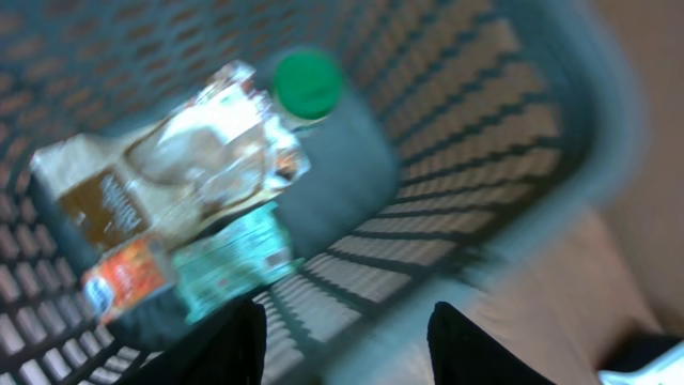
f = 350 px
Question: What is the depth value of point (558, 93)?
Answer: around 9.2 inches

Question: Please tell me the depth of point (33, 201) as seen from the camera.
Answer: around 12.7 inches

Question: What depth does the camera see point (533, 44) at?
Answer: around 9.3 inches

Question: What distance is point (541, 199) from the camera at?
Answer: around 7.8 inches

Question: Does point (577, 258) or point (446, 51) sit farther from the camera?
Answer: point (577, 258)

